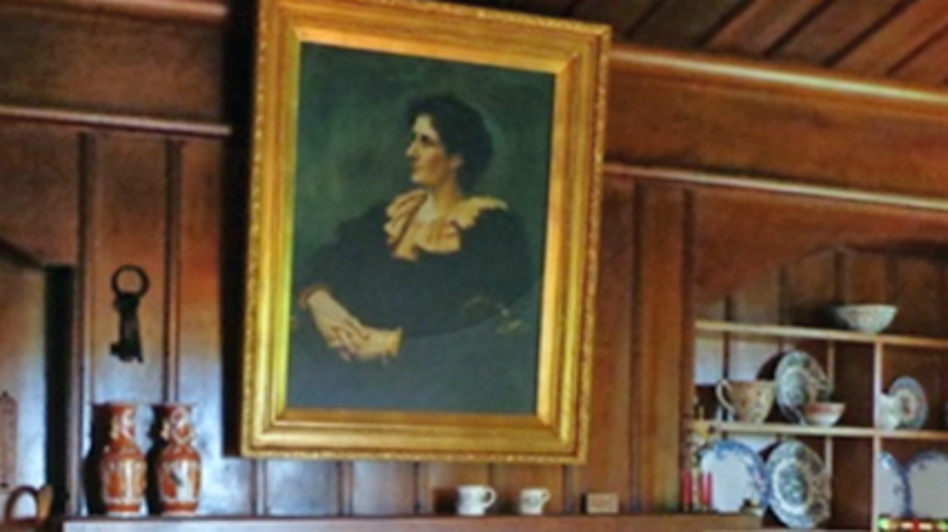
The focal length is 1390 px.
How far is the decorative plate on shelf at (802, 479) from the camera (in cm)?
441.8
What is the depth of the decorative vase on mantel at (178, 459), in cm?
320.1
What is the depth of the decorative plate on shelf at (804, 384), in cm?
444.9
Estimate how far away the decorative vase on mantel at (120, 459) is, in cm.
315.4
